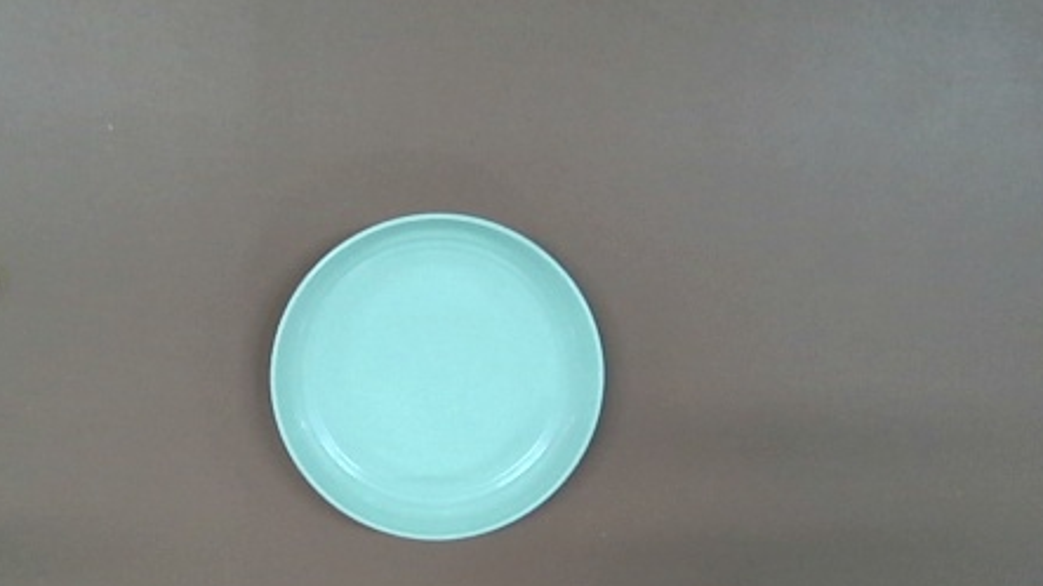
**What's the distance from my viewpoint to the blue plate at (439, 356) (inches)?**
22.0

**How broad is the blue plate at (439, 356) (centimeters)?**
19.8

